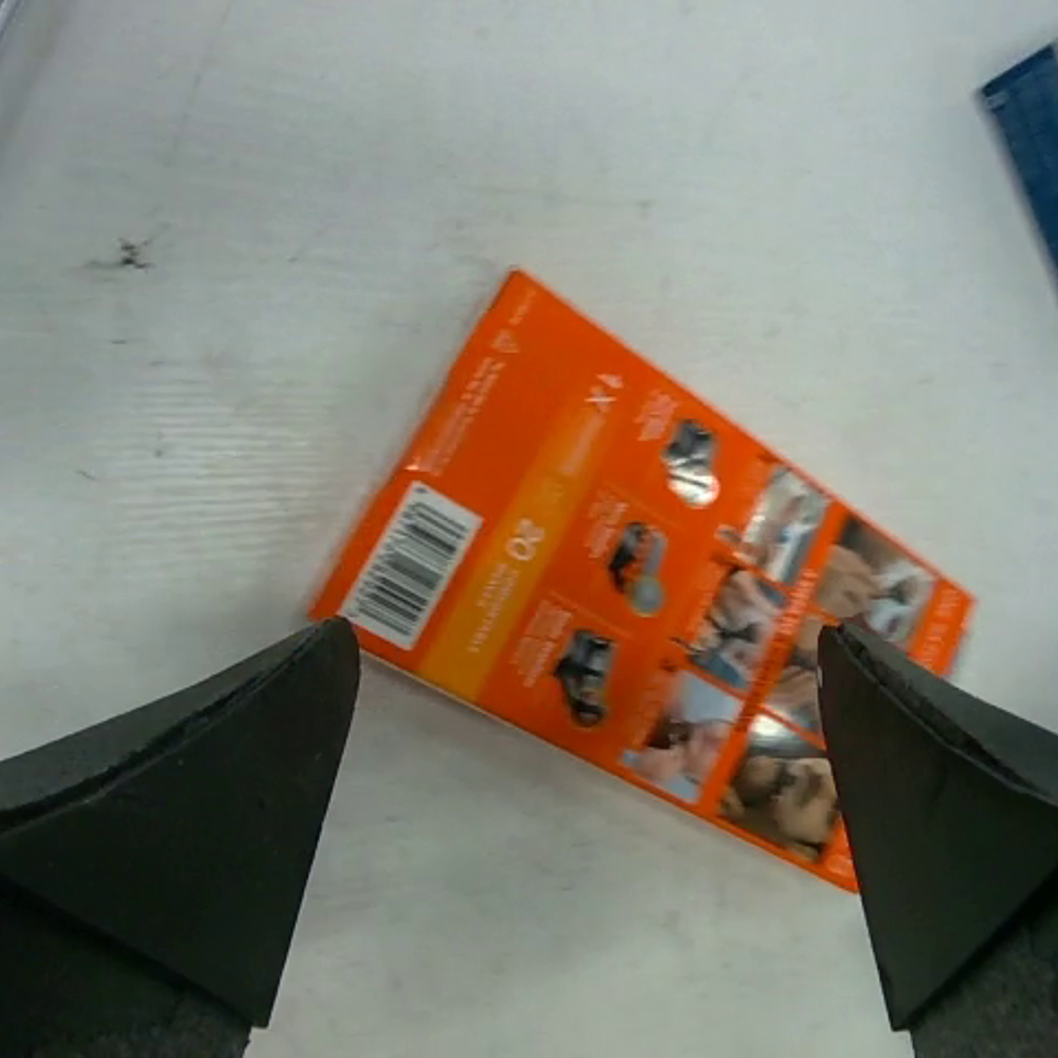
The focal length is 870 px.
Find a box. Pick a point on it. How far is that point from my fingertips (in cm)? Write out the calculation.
Where the fingertips would meet: pixel (590, 638), depth ≈ 14.9 cm
Box: pixel (583, 556), depth ≈ 21.5 cm
Ahead = object depth - fingertip depth = 21.5 - 14.9 = 6.6 cm
Right of the fingertips ≈ -0.4 cm
Down from the fingertips ≈ -1.3 cm
Straight-line distance = √(ahead² + right² + down²) = √(6.6² + (-0.4)² + (-1.3)²) = 6.7 cm
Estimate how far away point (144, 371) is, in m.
0.199
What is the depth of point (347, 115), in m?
0.220
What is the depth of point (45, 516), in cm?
19.0
